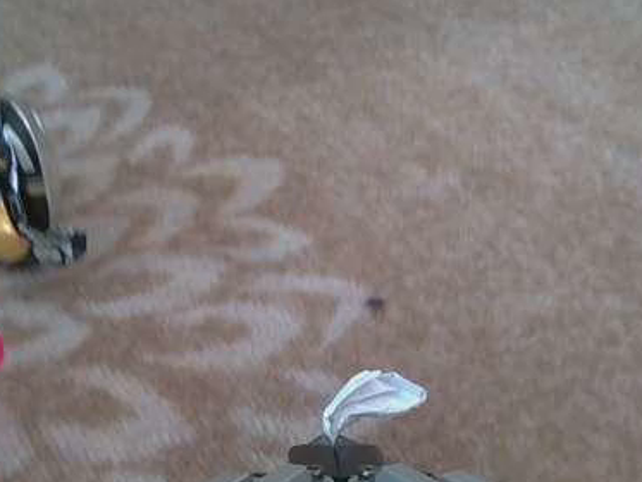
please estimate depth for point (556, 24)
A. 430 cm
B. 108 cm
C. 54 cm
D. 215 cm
C.

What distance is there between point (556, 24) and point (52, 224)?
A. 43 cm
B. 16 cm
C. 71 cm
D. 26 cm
A.

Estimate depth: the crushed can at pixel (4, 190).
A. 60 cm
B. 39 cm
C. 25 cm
C.

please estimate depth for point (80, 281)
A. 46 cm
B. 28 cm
B.

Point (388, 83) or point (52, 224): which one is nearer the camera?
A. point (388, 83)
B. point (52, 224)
B.

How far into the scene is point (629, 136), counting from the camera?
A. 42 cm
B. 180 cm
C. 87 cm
A.

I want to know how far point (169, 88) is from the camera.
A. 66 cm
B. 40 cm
B.

